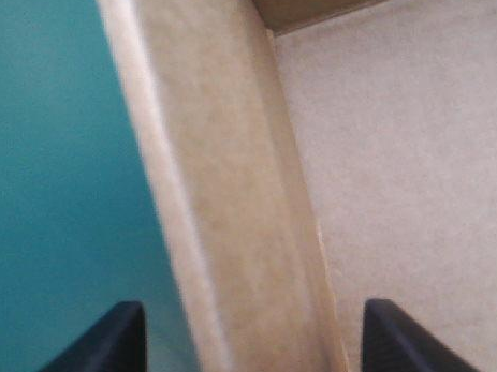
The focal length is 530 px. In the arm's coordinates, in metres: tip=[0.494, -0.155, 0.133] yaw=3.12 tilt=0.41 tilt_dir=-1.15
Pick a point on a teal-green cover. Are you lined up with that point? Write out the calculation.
Teal-green cover: at (37, 229)
Going straight down, the gripper lands at: (283, 300)
Error right in the picture: about -0.088 m
Error up in the picture: about 0.023 m
Picture right, in the arm's axes = (cos(yaw), sin(yaw)) = (cos(3.12), sin(3.12)) = (-1.000, 0.022)
Picture up, in the arm's axes = (-sin(yaw), cos(yaw)) = (-0.022, -1.000)
Move = error right * picture right + error up * picture up = -0.088 * (-1.000, 0.022) + 0.023 * (-0.022, -1.000) = (0.087, -0.025) m
Goal = tip + move = (0.494, -0.155) + (0.087, -0.025) = (0.581, -0.180) m
Distance to move = sqrt(0.087^2 + (-0.025)^2) = 0.091 m
Lined up (within 0.02 m)? 0.091 >= 0.02, so no
